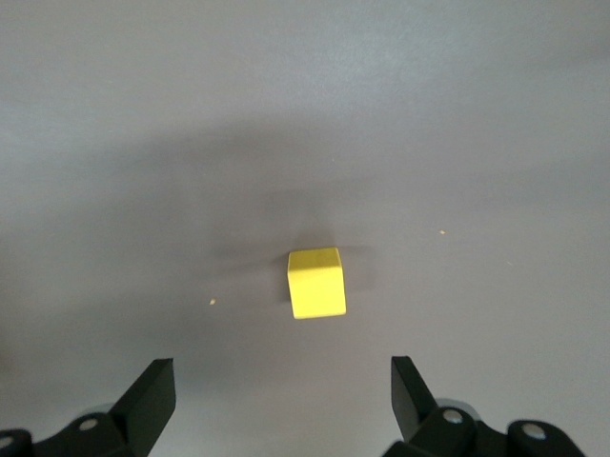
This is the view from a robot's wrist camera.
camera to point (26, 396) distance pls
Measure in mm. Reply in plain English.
The z-distance from the camera to point (26, 396) is 438 millimetres.

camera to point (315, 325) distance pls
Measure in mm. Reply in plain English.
The z-distance from the camera to point (315, 325) is 406 millimetres.

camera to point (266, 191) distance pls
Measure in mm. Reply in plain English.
The z-distance from the camera to point (266, 191) is 356 millimetres.

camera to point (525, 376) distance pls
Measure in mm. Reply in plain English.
The z-distance from the camera to point (525, 376) is 428 millimetres.

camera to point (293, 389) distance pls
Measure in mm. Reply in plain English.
The z-distance from the camera to point (293, 389) is 435 millimetres.

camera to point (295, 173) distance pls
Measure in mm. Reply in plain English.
The z-distance from the camera to point (295, 173) is 351 millimetres.

